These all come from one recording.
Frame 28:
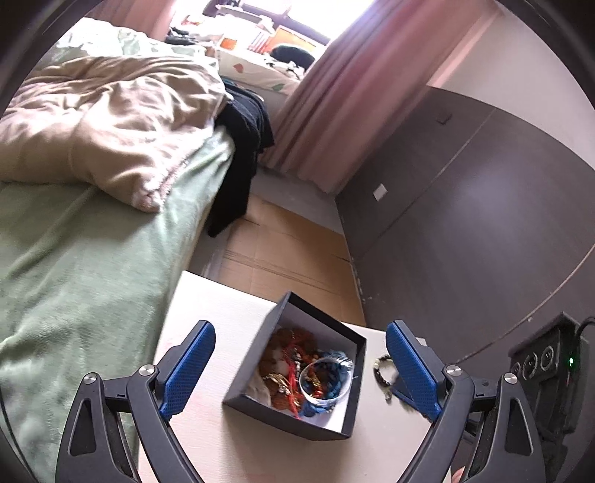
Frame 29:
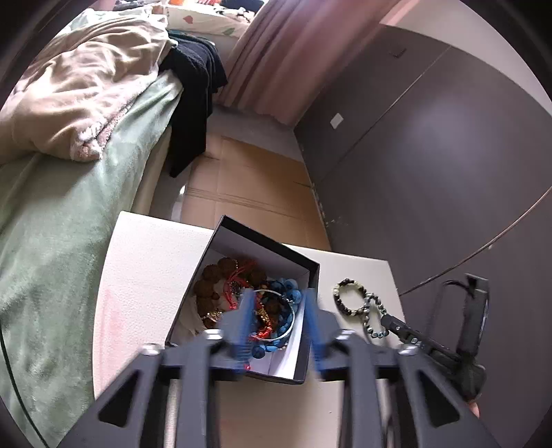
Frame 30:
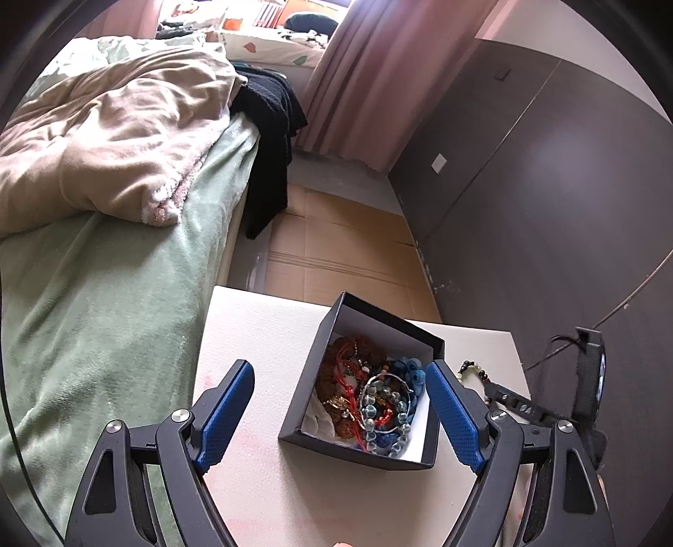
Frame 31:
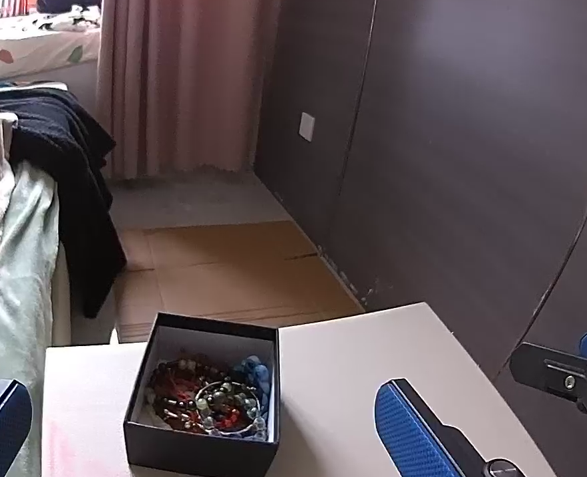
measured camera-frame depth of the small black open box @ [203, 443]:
243 mm
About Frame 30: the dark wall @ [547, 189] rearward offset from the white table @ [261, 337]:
366 mm
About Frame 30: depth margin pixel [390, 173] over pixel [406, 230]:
279 mm
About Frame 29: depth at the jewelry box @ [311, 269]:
207 mm
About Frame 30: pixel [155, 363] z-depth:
166 mm
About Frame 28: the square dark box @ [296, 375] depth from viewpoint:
204 mm
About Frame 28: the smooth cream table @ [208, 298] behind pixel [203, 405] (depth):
73 mm
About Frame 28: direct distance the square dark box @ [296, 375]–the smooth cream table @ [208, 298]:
122 mm
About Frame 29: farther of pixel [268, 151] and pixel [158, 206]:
Pixel [268, 151]
